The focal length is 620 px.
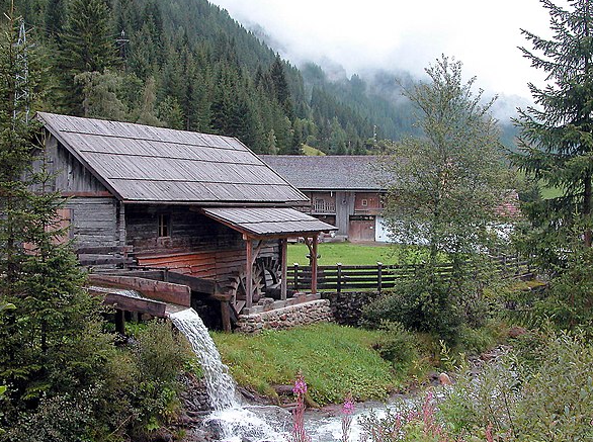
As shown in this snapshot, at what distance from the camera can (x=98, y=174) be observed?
19244mm

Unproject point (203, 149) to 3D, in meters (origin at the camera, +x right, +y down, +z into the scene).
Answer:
(-3.79, -2.94, 25.59)

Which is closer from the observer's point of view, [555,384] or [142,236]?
[555,384]

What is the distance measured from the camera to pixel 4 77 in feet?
39.0

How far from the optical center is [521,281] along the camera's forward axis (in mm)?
28401

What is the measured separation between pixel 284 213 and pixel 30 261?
12157 millimetres

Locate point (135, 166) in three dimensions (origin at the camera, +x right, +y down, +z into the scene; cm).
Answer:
(-542, -183, 2102)

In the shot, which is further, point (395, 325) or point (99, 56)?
point (99, 56)

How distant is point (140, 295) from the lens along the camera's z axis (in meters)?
15.7

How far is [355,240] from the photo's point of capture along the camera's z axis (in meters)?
51.4

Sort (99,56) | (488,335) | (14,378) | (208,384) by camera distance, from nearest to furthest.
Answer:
(14,378) < (208,384) < (488,335) < (99,56)

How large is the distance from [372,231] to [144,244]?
32997 millimetres

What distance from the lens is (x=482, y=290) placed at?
75.2ft

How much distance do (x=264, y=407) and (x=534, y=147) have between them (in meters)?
9.86

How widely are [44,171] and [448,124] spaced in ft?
48.7

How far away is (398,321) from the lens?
23.1 meters

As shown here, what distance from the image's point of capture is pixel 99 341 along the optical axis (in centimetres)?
1238

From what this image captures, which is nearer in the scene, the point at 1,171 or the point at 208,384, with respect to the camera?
the point at 1,171

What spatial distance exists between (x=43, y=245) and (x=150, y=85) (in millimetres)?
40810

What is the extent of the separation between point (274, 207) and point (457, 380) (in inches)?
677

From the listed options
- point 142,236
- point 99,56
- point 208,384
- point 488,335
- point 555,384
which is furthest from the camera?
point 99,56

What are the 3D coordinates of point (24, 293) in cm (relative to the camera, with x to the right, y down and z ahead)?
(-520, 140, 1198)

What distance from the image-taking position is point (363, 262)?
3492 centimetres
